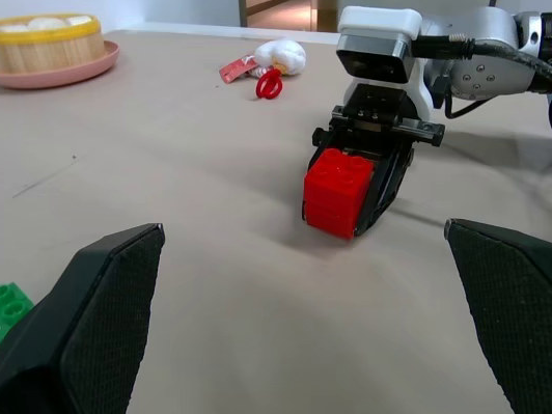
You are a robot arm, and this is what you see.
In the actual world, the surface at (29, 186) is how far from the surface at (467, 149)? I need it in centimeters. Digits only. 37.2
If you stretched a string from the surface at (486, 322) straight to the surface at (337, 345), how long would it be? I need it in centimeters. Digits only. 12.0
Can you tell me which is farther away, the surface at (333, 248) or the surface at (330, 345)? surface at (333, 248)
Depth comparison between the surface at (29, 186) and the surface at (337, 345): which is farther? surface at (29, 186)
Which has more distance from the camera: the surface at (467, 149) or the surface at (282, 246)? surface at (467, 149)
